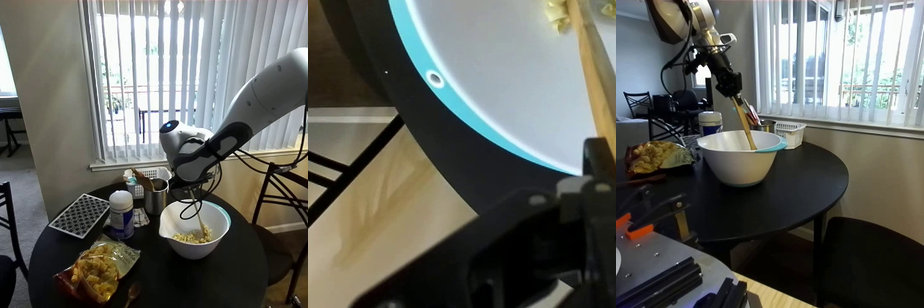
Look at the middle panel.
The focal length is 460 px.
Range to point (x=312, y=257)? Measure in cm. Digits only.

126.2

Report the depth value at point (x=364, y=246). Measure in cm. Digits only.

123.9

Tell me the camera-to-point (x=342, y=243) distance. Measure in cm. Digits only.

127.4

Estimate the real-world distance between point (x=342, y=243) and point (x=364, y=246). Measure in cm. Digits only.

7.1

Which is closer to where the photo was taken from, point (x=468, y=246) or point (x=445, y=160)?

point (x=468, y=246)

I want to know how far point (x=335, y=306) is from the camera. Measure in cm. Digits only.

111.3

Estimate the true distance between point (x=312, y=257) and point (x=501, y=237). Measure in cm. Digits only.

123.7

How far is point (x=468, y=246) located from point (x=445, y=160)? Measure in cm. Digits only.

55.0

